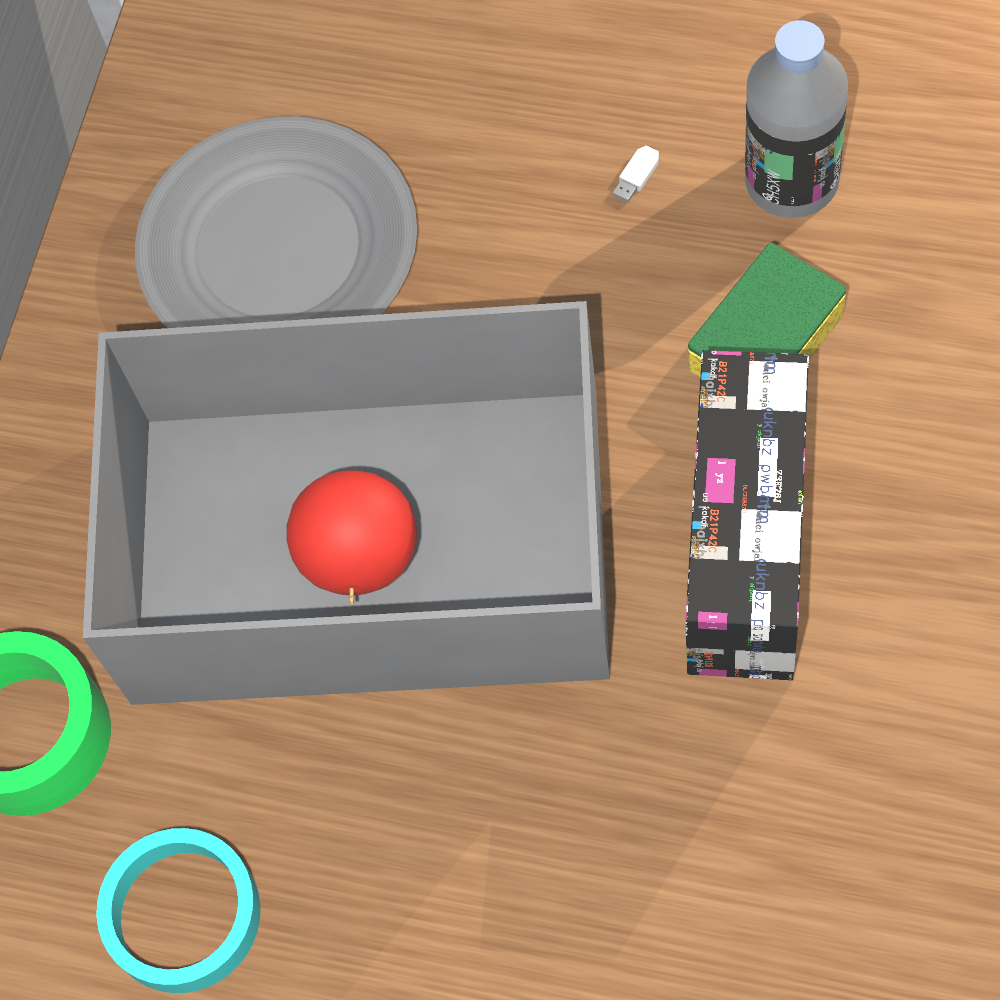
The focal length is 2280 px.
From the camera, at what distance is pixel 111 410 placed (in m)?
1.40

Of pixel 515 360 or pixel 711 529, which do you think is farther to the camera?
pixel 515 360

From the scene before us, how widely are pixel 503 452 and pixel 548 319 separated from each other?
0.12 meters

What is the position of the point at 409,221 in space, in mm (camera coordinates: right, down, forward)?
(-61, -188, 1533)

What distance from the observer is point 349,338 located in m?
1.40

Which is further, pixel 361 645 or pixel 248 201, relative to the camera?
pixel 248 201

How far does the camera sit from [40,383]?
152.5cm

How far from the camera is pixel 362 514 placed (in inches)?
54.14

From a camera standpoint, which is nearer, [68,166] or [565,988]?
[565,988]

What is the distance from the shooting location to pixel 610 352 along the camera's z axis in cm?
149.7

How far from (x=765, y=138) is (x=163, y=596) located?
0.48 meters

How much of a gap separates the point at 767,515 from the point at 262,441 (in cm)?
35.1

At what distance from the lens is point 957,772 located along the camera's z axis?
1.36 m

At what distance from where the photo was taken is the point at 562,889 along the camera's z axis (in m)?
1.35

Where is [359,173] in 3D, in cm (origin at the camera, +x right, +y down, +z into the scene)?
(-9.6, -22.3, 155.6)

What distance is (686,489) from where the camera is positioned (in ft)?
4.76

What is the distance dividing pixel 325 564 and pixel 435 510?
106mm
